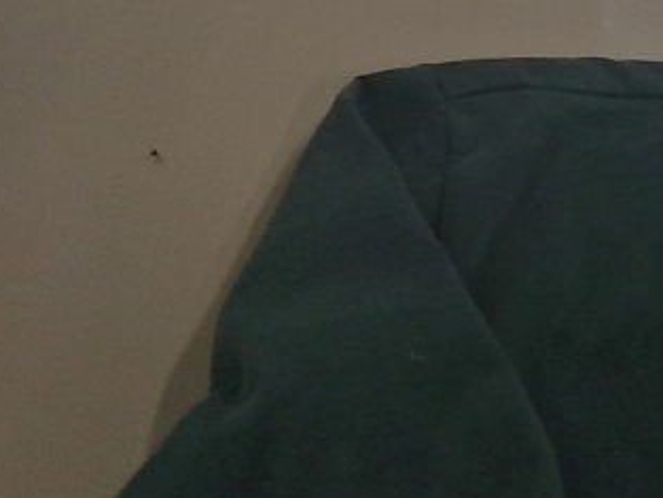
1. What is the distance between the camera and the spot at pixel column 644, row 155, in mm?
Depth: 278 mm.
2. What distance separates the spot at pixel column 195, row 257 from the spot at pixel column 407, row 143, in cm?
Around 6.7 cm, point to point.
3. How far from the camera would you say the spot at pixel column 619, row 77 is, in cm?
The spot at pixel column 619, row 77 sits about 29.3 cm away.
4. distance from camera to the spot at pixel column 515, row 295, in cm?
It's 25.9 cm away.
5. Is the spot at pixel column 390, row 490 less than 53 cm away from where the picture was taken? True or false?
True.
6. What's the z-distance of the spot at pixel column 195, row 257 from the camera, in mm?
Somewhere near 270 mm.
